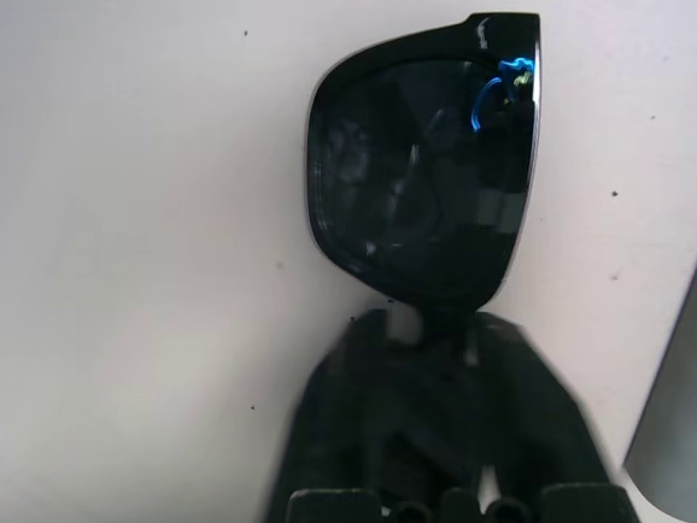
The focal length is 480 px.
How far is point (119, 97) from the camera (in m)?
0.106
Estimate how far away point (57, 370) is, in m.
0.131
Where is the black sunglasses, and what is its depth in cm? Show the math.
Position in the image: (421, 181)
Edges: (409, 304), (429, 31)
Size in pixels = √((429 - 409)² + (304 - 31)²) = 274 px
True size ≈ 6.2 cm
Distance = focal length · true size / size in pixels = 480 · 6.2 / 274 = 10.9 cm
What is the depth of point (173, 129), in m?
0.111
